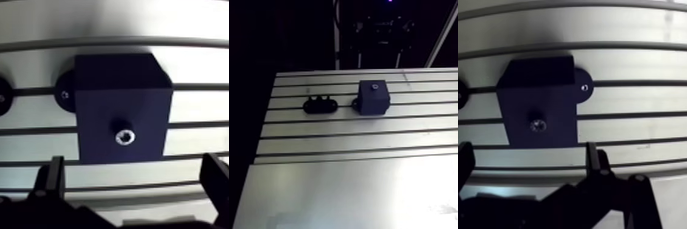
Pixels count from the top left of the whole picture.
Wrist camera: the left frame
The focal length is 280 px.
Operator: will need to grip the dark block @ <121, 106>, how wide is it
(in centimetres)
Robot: 7.4 centimetres, roughly.
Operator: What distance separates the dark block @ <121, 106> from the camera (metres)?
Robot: 0.214 metres, roughly.
